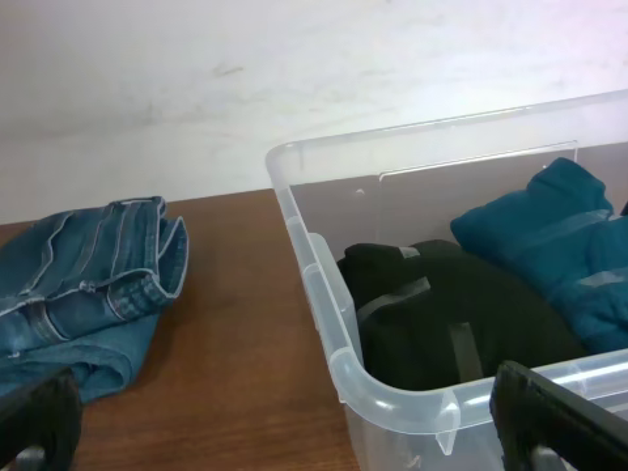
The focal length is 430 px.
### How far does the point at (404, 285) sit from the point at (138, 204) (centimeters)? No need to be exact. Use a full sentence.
A straight line from the point at (138, 204) to the point at (404, 285) would be 31 centimeters long.

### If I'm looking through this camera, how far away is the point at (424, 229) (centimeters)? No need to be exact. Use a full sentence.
Looking through the camera, the point at (424, 229) is about 41 centimeters away.

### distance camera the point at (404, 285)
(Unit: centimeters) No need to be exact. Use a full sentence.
Seen from the camera, the point at (404, 285) lies at a depth of 30 centimeters.

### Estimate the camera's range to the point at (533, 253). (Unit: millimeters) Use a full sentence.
The depth of the point at (533, 253) is 323 millimeters.

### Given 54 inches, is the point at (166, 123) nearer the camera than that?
yes

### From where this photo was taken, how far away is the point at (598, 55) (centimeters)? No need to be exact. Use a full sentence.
Seen from the camera, the point at (598, 55) lies at a depth of 59 centimeters.

